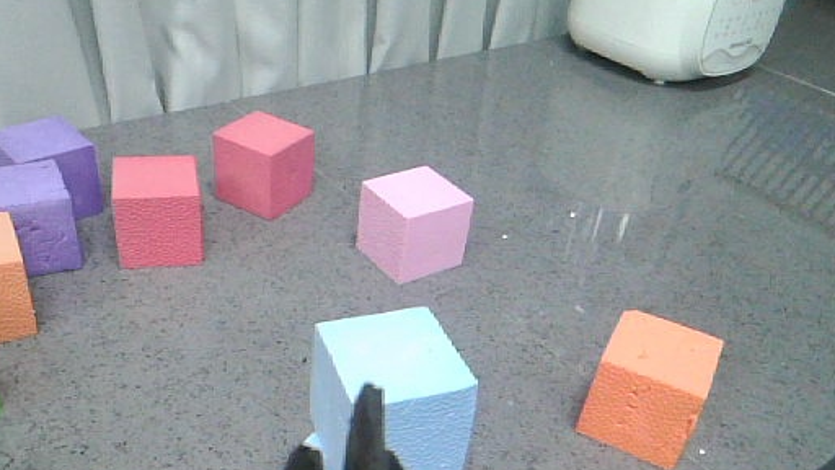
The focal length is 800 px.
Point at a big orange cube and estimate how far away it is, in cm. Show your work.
Pixel: (653, 381)
Edge pixels: (626, 451), (675, 323)
Size in the image = √((675 − 626)² + (451 − 323)²) = 137 px
Physical size ≈ 8.3 cm
Depth = focal length × physical size / size in the image = 800 × 8.3 / 137 = 48.5 cm
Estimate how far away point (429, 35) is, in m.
0.966
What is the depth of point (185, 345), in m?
0.532
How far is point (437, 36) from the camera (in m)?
0.982
